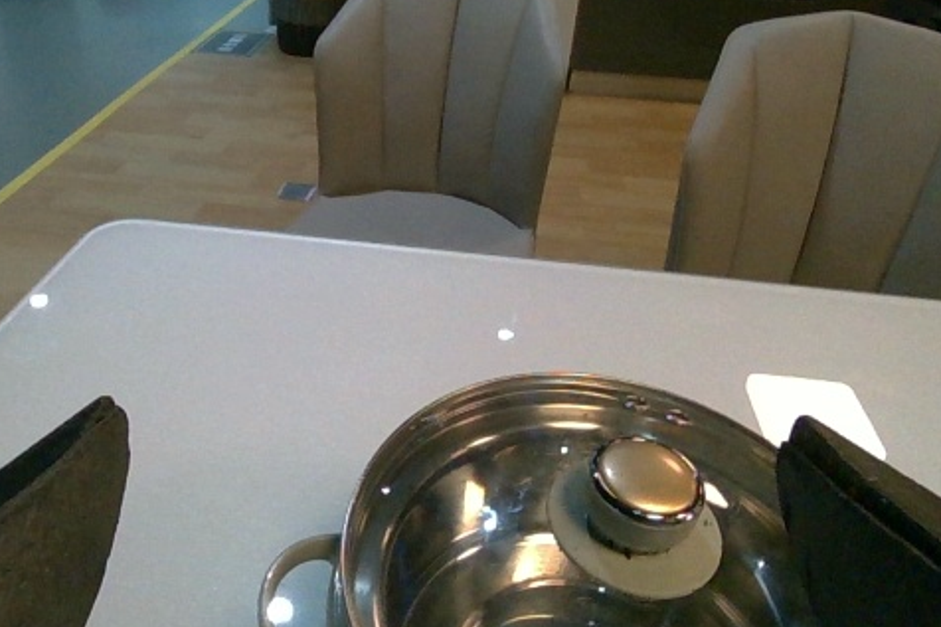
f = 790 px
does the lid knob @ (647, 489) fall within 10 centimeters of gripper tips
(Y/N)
N.
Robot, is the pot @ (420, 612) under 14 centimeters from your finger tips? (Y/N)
N.
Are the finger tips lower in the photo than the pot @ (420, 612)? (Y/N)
N.
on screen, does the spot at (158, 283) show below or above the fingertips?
Above.
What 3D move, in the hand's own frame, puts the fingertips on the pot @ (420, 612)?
Right by 1.2 centimeters / down by 26.3 centimeters / forward by 16.7 centimeters.
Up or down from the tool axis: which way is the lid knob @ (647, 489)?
Down.
